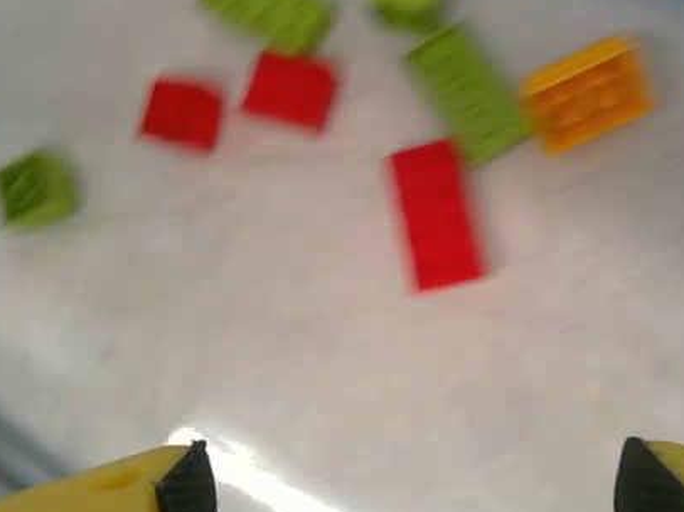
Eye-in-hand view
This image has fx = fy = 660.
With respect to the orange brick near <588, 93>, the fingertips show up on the left side of the frame.
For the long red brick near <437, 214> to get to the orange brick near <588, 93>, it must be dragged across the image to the right.
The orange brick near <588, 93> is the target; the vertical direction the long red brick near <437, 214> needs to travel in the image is up.
